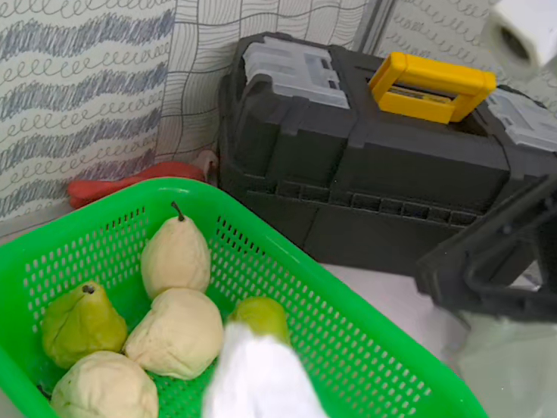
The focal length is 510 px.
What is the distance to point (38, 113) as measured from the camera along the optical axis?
1.651 ft

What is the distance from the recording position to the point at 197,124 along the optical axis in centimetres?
69.4

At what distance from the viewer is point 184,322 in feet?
1.340

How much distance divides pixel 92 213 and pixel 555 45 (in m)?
0.352

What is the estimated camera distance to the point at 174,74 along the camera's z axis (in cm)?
61.1

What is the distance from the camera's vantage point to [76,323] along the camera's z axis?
377 mm

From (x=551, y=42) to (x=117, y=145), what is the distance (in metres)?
0.491

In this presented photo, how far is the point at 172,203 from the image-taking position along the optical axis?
18.13 inches

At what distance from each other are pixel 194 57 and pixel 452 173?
320 millimetres

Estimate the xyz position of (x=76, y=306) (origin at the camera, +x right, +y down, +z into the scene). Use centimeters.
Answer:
(-15.7, 7.0, 37.7)

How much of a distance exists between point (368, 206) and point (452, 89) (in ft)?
0.479

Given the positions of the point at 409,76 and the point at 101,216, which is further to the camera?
the point at 409,76

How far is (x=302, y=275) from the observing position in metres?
0.466

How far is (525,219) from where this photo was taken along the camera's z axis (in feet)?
0.623

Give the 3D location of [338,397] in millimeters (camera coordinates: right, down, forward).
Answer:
(54, 165, 470)

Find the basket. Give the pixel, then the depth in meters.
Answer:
[424, 391], 0.425 meters

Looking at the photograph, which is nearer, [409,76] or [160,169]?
[409,76]

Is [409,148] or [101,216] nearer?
[101,216]
